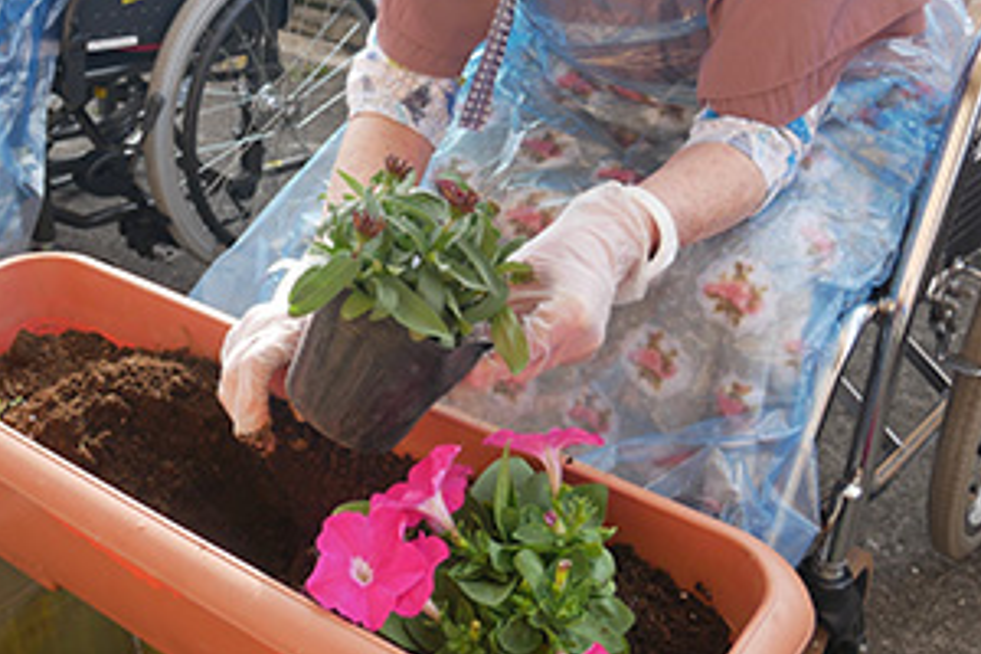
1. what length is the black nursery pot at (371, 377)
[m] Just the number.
0.100
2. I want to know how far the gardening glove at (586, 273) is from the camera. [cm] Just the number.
85.2
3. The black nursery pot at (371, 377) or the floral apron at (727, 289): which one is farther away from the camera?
floral apron
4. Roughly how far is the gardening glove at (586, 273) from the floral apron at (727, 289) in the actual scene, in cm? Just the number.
15.9
